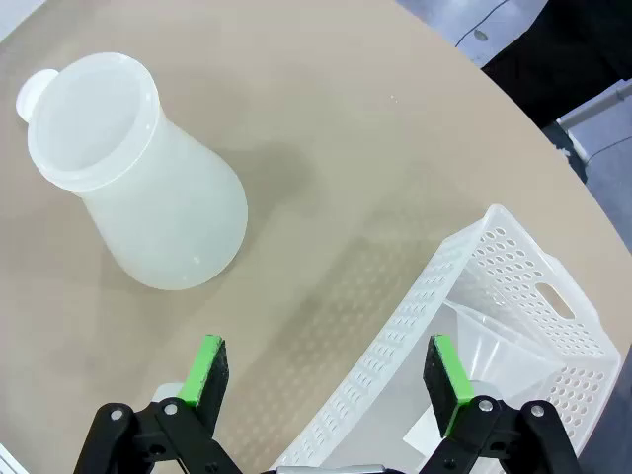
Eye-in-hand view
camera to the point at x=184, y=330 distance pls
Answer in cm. 24.3
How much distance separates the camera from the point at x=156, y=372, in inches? 9.3
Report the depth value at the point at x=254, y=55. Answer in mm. 278
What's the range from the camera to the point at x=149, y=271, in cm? 20.6
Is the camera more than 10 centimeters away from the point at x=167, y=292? Yes
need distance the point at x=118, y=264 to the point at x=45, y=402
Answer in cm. 14.3
